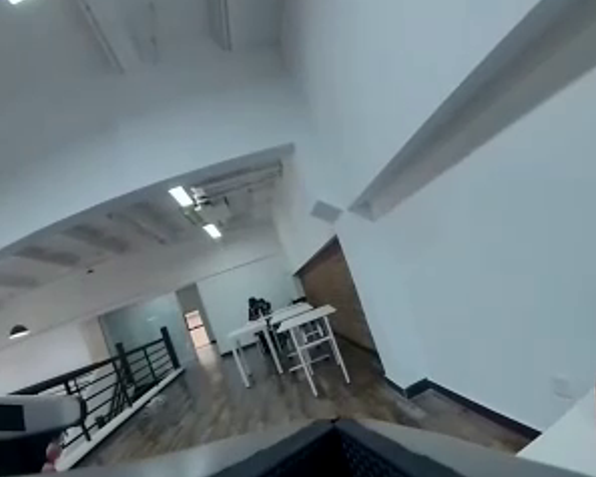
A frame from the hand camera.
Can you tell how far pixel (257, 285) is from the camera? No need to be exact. roughly 505 cm
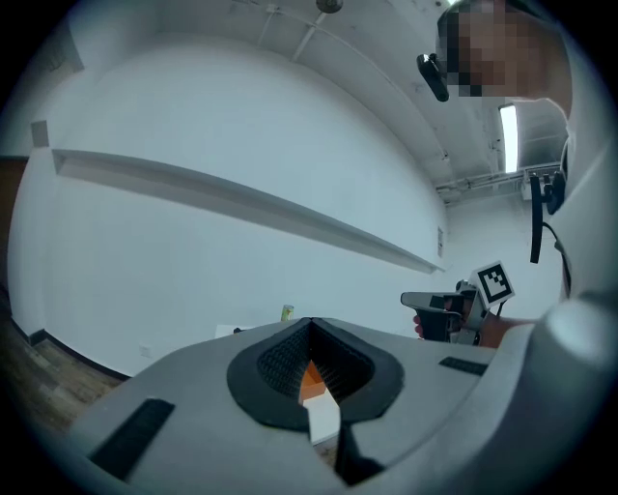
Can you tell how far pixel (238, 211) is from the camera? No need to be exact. roughly 85 cm
